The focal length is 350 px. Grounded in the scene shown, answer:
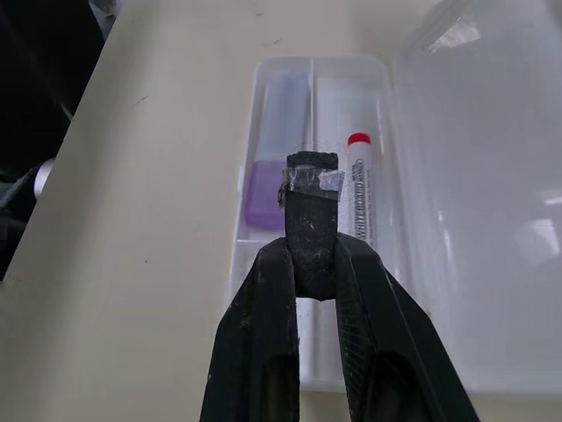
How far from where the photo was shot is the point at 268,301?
0.228 feet

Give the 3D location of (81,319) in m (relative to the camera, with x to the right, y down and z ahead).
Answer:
(-0.097, 0.053, 0.170)

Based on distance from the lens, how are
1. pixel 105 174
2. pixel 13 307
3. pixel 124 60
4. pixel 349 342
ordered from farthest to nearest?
pixel 124 60 > pixel 105 174 > pixel 13 307 > pixel 349 342

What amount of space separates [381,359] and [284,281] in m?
0.03

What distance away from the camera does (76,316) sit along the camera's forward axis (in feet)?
0.56

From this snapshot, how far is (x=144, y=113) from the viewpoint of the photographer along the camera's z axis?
9.14 inches

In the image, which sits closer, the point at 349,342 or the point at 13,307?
the point at 349,342

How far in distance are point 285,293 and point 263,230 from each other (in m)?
0.10

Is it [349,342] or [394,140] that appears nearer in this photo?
[349,342]

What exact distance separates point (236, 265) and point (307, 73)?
14.3 cm

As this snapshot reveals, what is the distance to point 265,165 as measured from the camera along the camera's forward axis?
185mm

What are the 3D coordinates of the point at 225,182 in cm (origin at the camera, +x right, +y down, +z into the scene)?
(-3.0, -1.7, 20.2)

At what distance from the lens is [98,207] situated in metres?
0.20

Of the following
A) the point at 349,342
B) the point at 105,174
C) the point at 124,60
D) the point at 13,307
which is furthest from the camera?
the point at 124,60

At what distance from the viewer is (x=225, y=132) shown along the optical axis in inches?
8.60

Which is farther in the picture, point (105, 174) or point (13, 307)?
point (105, 174)

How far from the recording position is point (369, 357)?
6.1 cm

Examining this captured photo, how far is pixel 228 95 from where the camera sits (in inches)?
9.17

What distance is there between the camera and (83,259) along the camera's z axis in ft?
0.61

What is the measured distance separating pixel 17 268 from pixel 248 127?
0.497 feet

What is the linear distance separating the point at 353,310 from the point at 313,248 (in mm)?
25

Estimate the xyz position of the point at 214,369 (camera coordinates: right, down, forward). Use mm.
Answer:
(-11, 28, 61)
